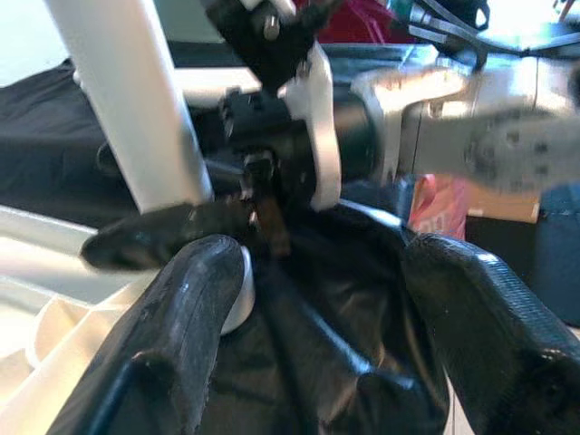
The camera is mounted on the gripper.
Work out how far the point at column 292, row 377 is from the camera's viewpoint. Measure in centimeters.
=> 19.1 cm
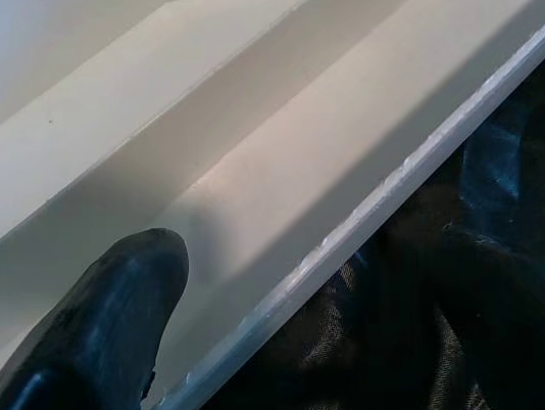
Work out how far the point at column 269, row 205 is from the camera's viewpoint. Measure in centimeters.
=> 14.1 cm
